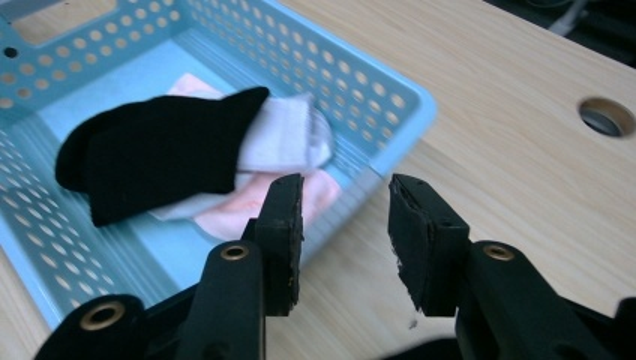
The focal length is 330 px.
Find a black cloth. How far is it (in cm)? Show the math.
Position in the image: (149, 153)
Edge pixels: (57, 179), (246, 130)
Size in the image = √((246 - 57)² + (179 - 130)²) = 195 px
Real size ≈ 14.5 cm
Depth = focal length · real size / size in the image = 330 · 14.5 / 195 = 24.5 cm
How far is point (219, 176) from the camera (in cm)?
22.3
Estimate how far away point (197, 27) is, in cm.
33.9
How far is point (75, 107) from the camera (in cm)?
29.1
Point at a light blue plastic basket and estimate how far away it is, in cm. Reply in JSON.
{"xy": [242, 42], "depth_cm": 29.6}
